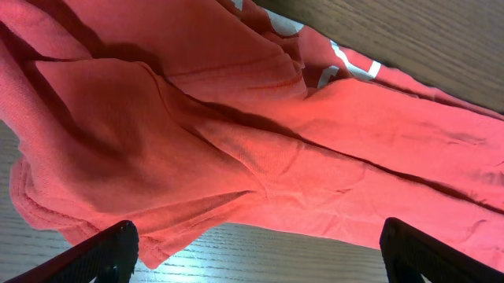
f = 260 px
What distance is the orange cloth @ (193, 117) from the robot's fingertips, in cm? Just the number.

10.0

